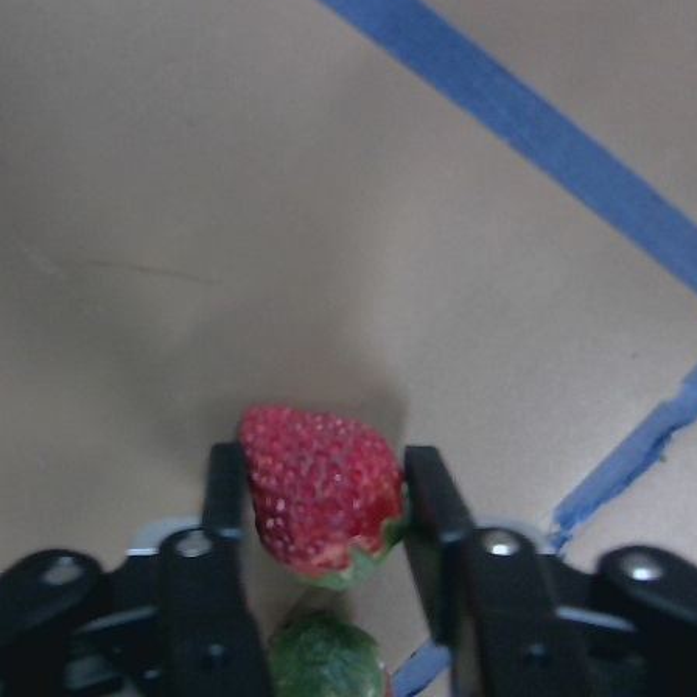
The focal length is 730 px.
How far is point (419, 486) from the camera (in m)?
0.133
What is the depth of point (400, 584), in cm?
17.2
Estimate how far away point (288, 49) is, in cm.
12.7
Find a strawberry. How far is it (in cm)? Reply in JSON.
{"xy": [325, 472], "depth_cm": 13.5}
